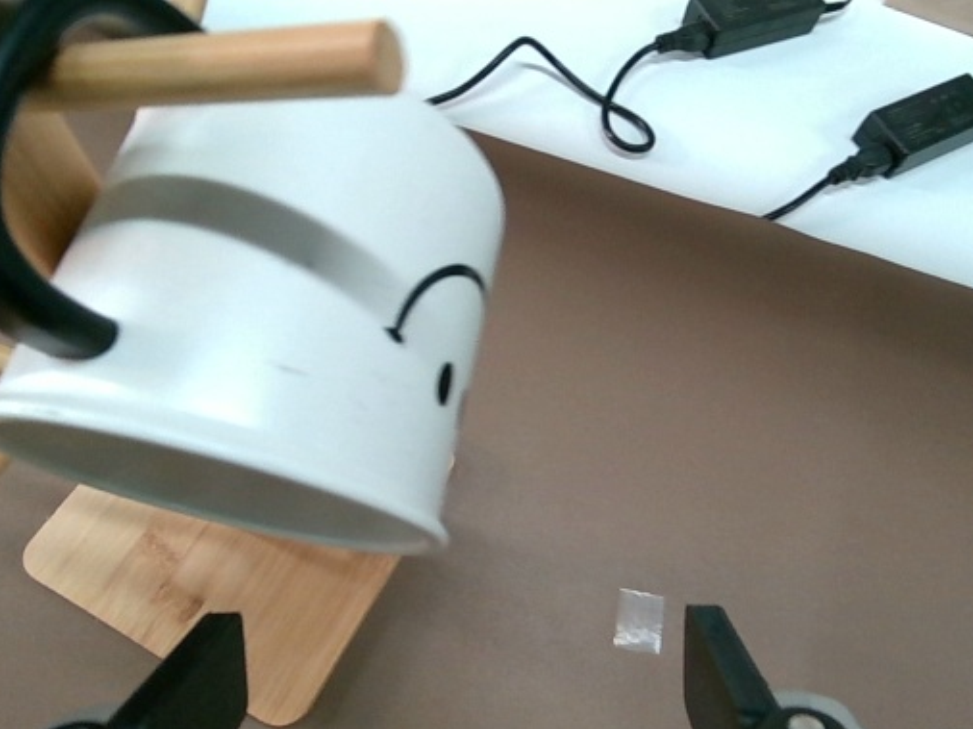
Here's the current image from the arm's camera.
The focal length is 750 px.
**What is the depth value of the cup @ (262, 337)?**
13.0 cm.

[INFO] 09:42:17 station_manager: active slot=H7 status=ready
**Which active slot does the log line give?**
The active slot is H7.

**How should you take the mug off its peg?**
Grip it gently but firmly and slide its handle along the peg and off the free end, without knocking the stand.

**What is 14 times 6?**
14 times 6 is 84.

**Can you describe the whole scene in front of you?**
A white mug with a black handle hangs from a wooden peg, with a flat wooden board beneath it on a brown surface. A small piece of clear, shiny material lies on the brown surface, and two dark gripper fingers reach in from the bottom edge. At the top, black cables run to two black boxes on a white surface.

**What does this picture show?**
A white mug with a simple black line drawing hangs tilted from a wooden peg above a brown surface, with black cables and adapters on a white surface behind it.

